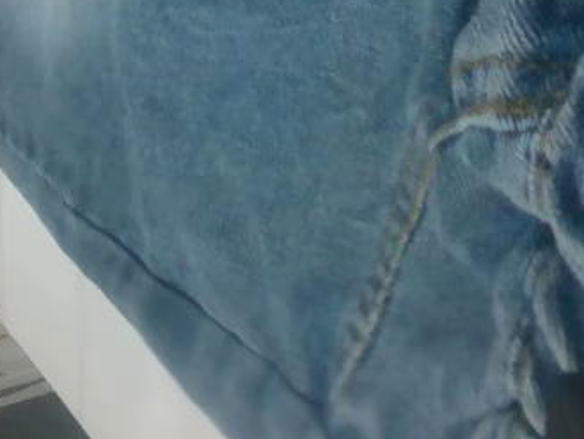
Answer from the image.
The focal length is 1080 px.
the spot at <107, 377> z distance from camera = 40.5 centimeters
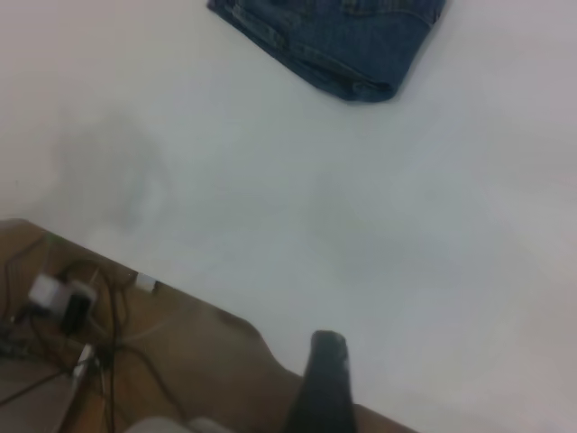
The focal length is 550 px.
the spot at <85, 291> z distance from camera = 59.1 centimeters
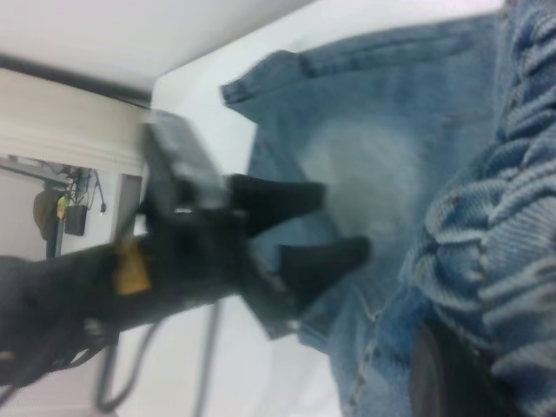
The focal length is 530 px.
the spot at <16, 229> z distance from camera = 275.3 centimeters
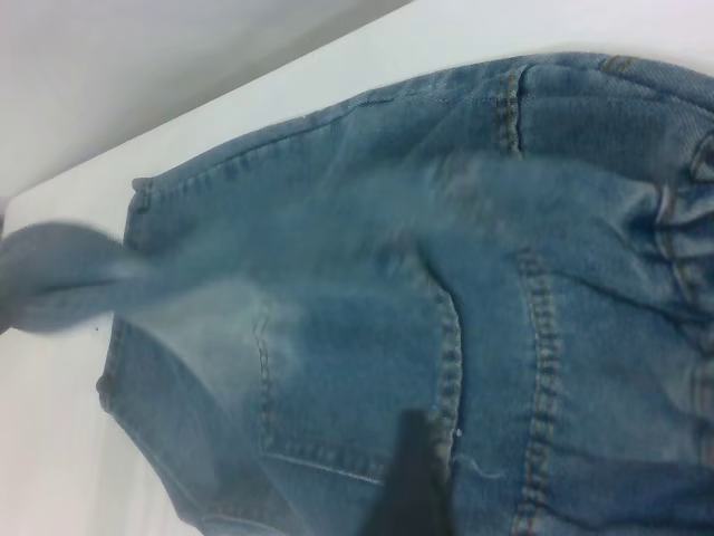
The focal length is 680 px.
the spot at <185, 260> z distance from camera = 50.0 centimeters
